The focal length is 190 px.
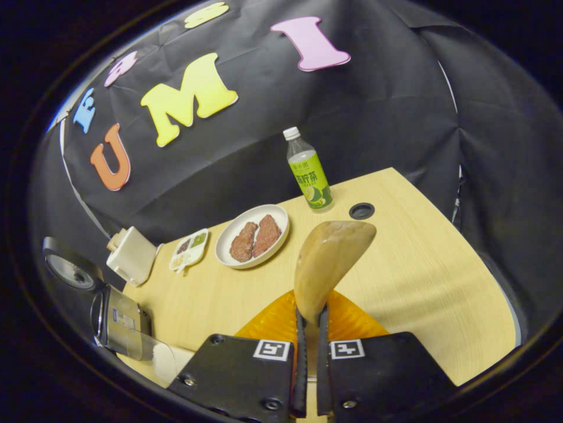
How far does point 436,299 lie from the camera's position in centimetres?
14.9

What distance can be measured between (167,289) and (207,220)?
0.356 metres

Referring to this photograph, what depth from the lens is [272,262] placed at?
353mm

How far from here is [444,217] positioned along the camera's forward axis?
9.17 inches

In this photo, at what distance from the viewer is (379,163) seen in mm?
544

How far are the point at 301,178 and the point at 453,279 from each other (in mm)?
330

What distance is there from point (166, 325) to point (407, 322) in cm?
51.1

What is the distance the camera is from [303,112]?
1.559 feet

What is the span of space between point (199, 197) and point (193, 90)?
444 mm

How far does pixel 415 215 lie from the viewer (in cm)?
27.2

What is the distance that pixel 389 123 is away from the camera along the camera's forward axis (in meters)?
0.457

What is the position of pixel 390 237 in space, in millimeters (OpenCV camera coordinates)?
(177, 49, 269)

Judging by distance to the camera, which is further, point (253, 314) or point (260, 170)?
point (260, 170)

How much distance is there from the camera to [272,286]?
0.307 metres

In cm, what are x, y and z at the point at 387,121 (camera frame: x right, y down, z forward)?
(32.3, -32.4, 45.6)

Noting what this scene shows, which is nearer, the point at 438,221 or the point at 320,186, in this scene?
the point at 438,221

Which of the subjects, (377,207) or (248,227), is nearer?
(377,207)
